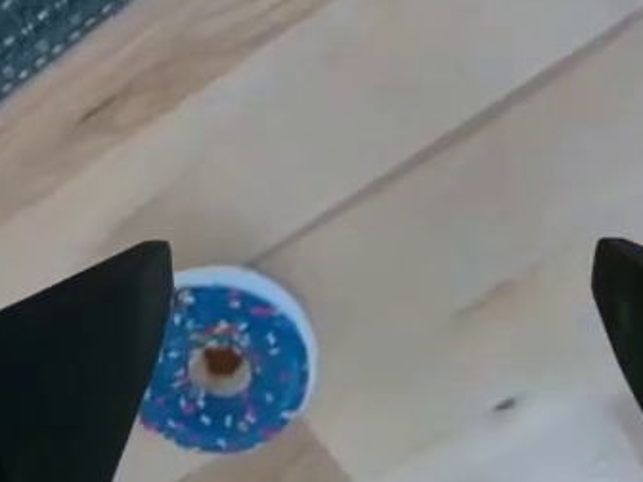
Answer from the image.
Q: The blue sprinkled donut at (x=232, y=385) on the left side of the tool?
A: Yes.
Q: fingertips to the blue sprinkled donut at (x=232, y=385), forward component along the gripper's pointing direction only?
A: Approx. 1.2 in.
